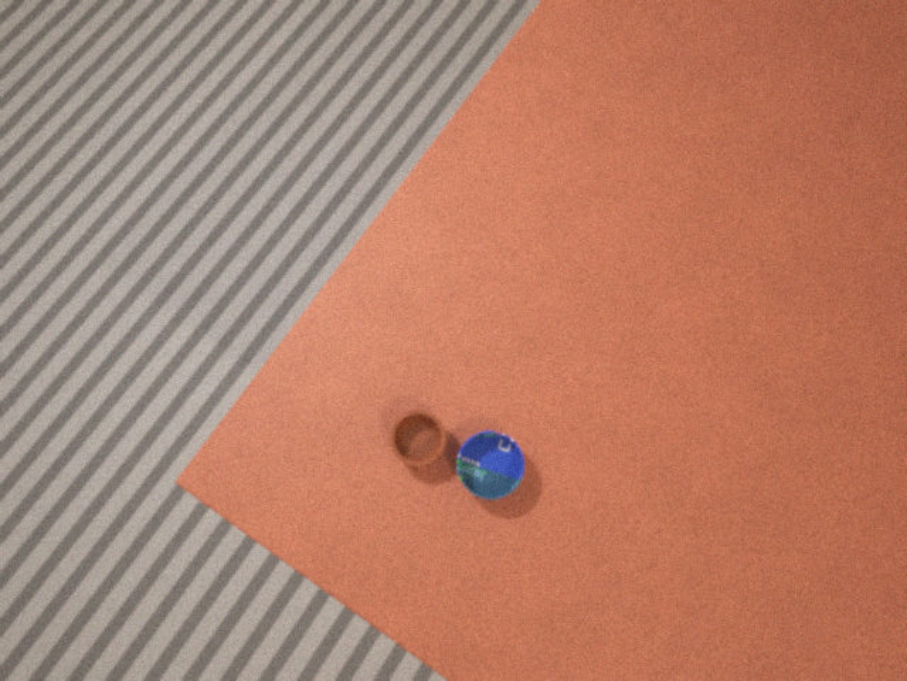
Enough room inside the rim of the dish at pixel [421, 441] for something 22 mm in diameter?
yep

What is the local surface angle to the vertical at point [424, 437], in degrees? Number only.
90

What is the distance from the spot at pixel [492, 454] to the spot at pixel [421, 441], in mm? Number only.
71

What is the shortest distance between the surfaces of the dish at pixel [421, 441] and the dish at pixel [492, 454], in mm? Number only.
15

